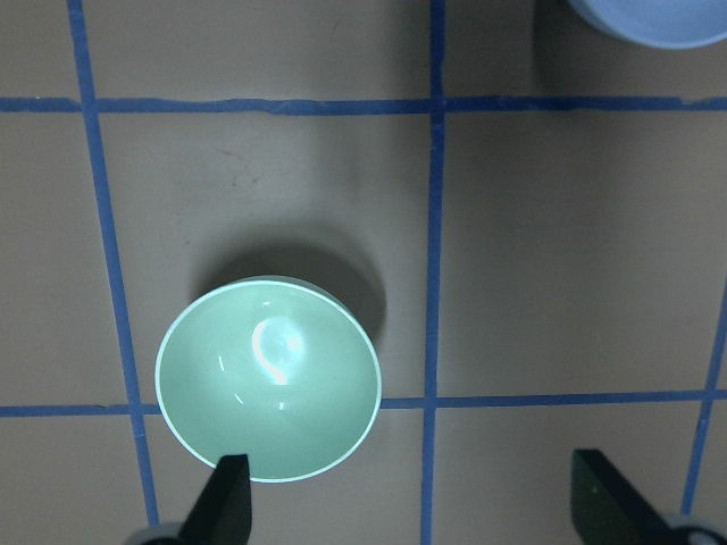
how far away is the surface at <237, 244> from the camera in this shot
40.2 cm
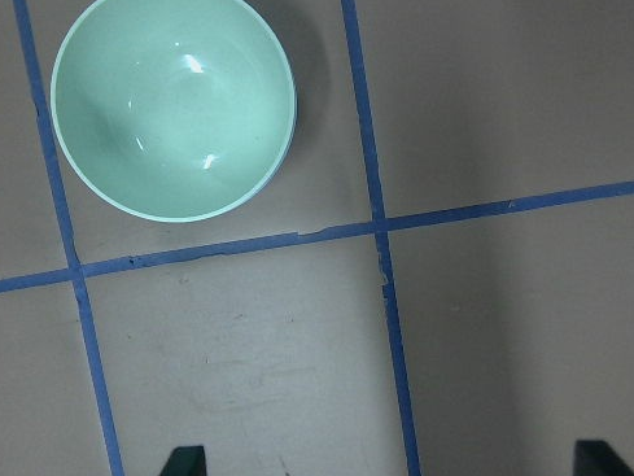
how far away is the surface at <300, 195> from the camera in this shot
46.9 cm
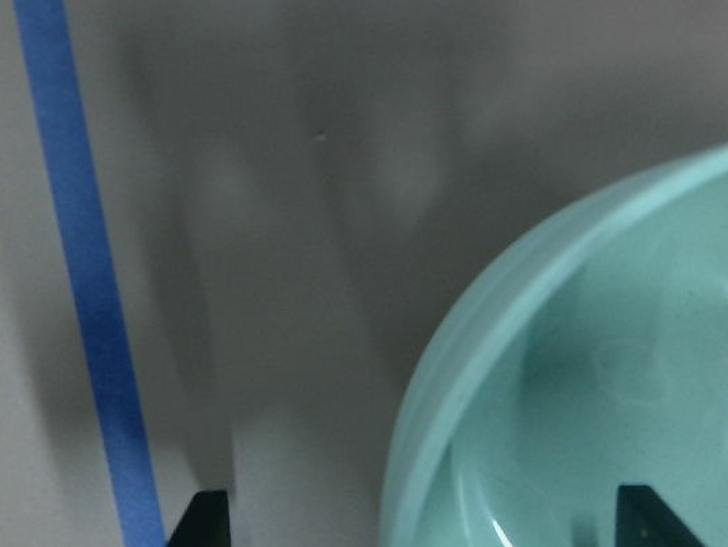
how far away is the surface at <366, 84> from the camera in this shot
14.9 cm
